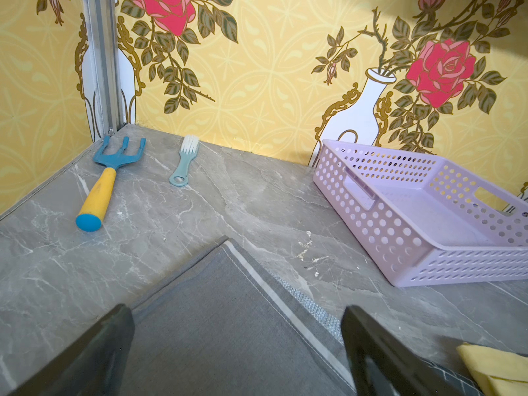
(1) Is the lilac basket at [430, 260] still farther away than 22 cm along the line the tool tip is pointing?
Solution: No.
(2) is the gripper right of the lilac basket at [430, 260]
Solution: No.
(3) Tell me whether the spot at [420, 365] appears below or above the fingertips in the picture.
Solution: Below.
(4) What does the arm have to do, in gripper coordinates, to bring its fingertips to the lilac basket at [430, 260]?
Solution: Right 21.9 cm, then down 8.7 cm, then forward 12.5 cm.
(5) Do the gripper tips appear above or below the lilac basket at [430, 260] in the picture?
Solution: Below.
